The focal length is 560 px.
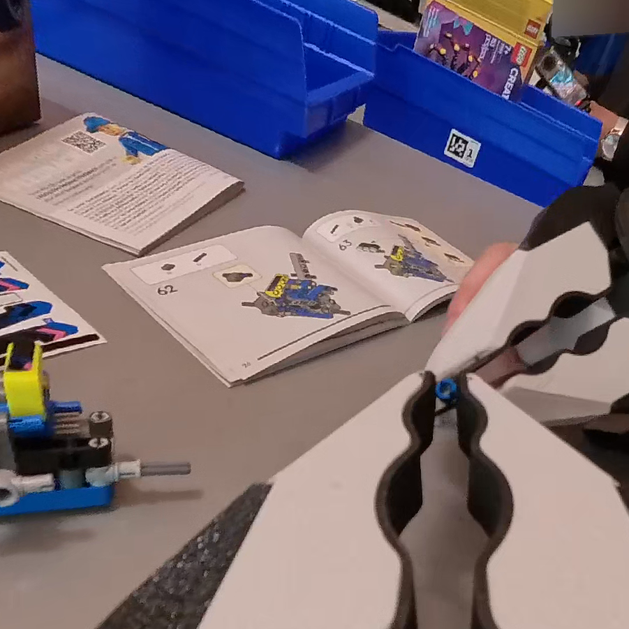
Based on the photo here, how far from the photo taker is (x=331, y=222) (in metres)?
0.42

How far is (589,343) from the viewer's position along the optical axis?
0.611 feet

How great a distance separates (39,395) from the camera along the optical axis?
0.614ft

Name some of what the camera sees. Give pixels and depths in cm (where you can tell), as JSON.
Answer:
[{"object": "open manual", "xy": [301, 291], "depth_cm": 33.9}, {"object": "small blue pin", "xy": [445, 387]}, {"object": "leaflet", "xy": [105, 182], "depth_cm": 40.4}]

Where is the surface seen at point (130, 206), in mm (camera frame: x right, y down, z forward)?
(-99, -56, 389)

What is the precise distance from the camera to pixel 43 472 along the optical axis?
197 millimetres

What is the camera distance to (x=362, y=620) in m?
0.07

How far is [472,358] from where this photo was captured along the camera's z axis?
0.517 feet

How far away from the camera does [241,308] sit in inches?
12.63

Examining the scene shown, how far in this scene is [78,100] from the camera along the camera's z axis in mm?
515
